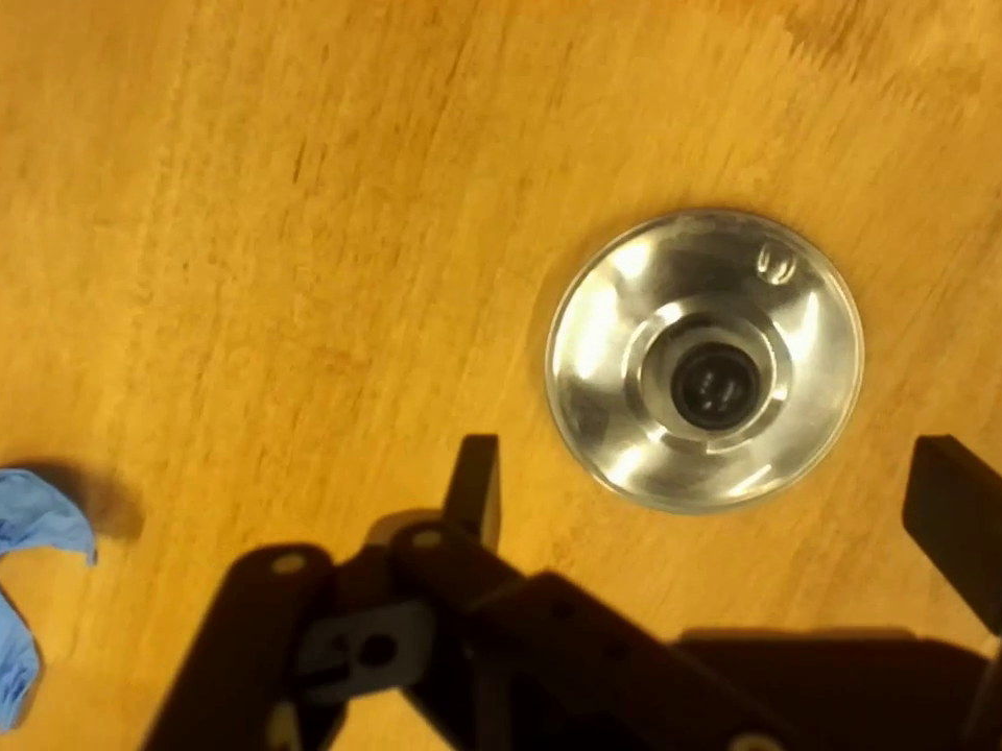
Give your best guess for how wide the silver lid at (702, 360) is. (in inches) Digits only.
3.7
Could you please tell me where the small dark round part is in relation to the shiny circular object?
In its middle
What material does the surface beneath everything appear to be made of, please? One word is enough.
Wood
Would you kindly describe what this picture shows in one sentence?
A dark robotic gripper is above a yellowish-brown wooden surface holding a round, shiny silver object with a dark centre, with part of a crumpled blue item at the left edge.
